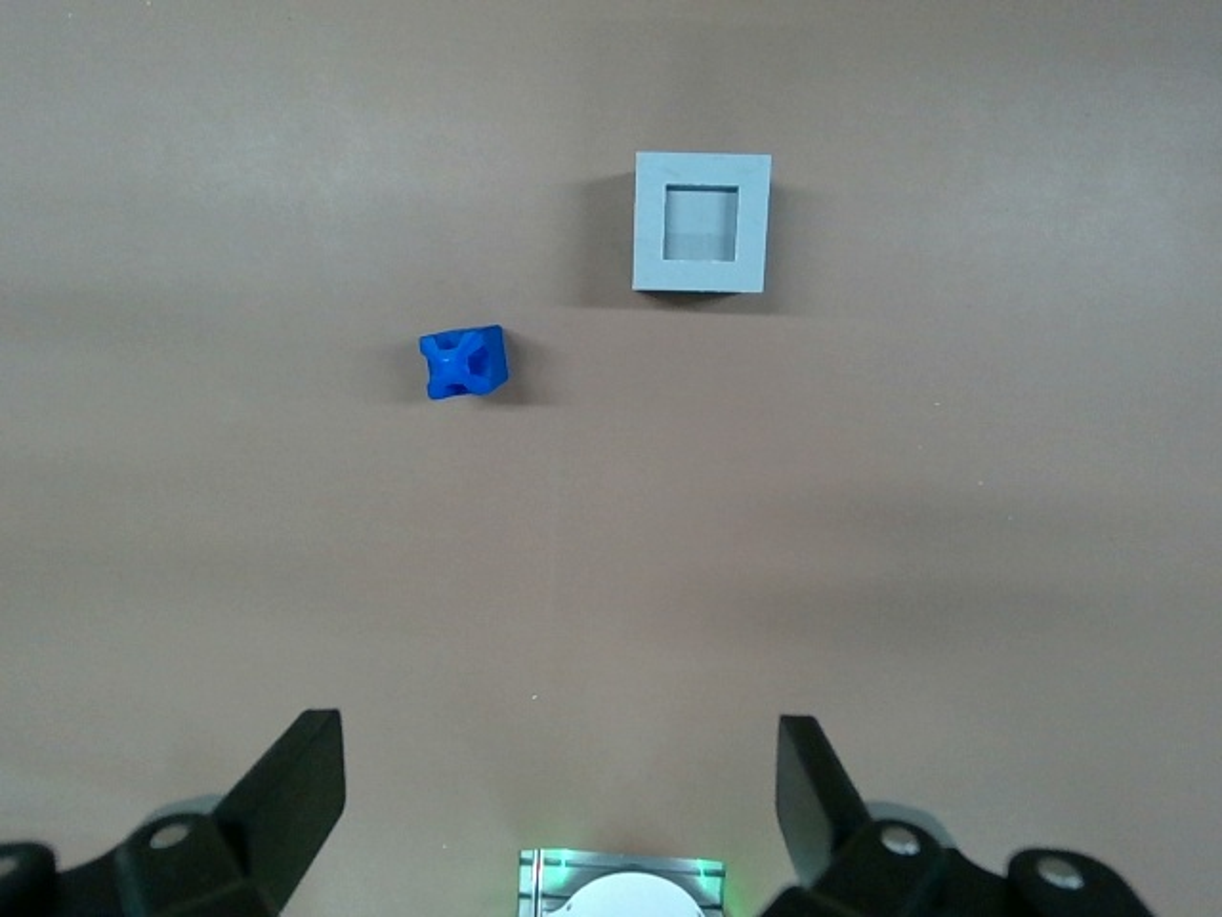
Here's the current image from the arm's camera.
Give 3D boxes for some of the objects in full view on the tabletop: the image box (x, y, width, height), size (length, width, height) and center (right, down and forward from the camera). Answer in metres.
blue plastic block: [420, 325, 90, 74], [0.050, 0.046, 0.089], [-0.105, -0.075, 0.557] m

